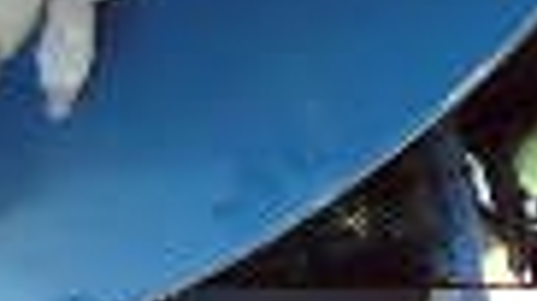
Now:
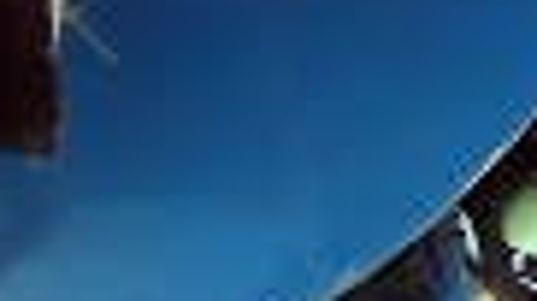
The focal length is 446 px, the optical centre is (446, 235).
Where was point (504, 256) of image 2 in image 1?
[517, 203]
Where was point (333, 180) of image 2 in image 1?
[306, 73]
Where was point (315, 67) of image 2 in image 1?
out of view
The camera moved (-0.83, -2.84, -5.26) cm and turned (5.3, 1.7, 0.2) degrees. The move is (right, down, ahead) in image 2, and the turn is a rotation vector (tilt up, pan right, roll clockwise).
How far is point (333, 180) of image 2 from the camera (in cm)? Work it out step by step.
Same point in image 1: (306, 73)
Lens distortion: too large to triangulate
Depth: about 27.5 cm
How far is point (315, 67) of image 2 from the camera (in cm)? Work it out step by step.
Same point in image 1: out of view, so can't triangulate
Depth: about 24.7 cm
